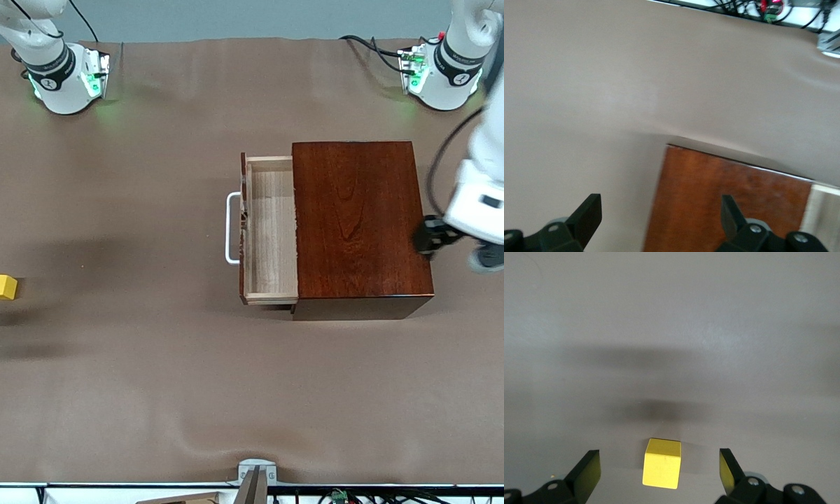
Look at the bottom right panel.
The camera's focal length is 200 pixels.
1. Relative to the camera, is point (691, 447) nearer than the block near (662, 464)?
no
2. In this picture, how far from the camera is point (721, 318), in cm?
29.2 centimetres
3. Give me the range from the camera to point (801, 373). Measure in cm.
29.8 centimetres
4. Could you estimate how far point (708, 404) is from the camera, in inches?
12.2 inches
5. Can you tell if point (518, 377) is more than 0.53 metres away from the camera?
no
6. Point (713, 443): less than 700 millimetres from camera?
yes
